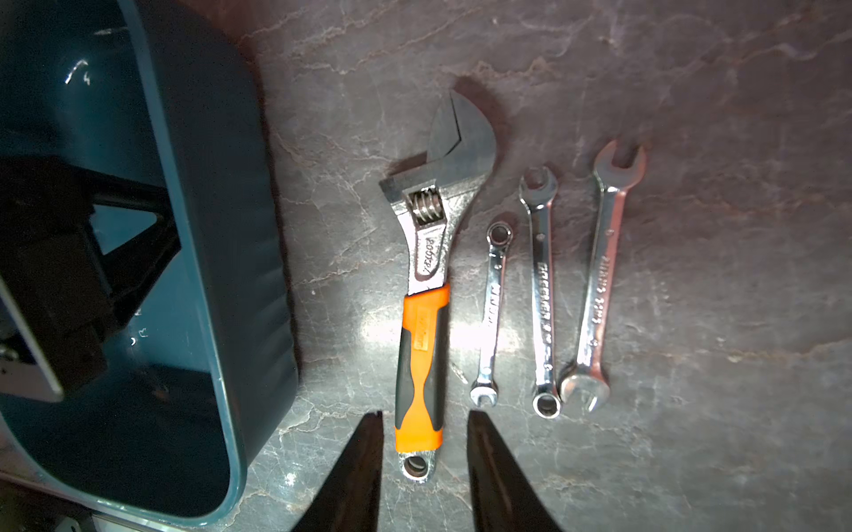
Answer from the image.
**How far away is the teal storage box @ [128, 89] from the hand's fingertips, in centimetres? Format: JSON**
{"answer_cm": 23.7}

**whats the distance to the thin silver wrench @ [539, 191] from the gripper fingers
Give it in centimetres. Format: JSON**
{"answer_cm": 10.6}

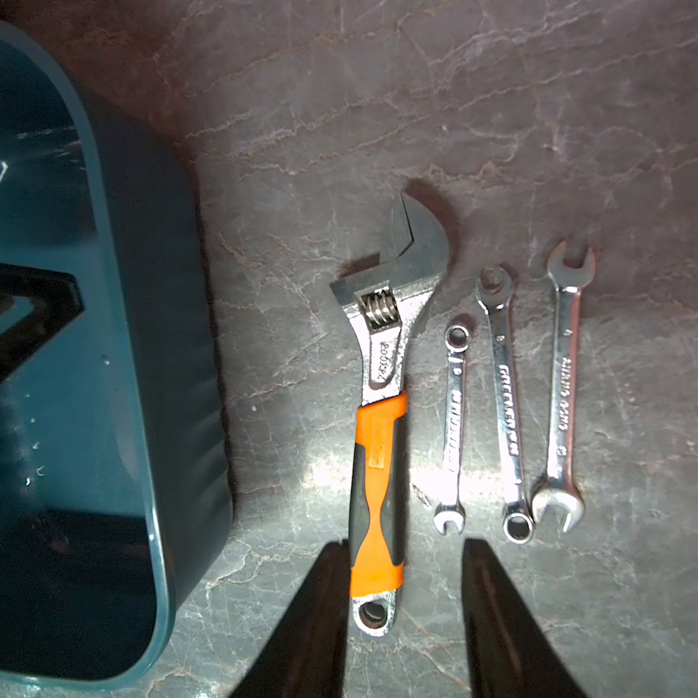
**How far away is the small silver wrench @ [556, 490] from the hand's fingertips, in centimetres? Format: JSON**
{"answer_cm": 11.1}

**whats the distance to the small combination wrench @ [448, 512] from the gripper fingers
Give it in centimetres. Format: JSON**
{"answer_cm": 10.6}

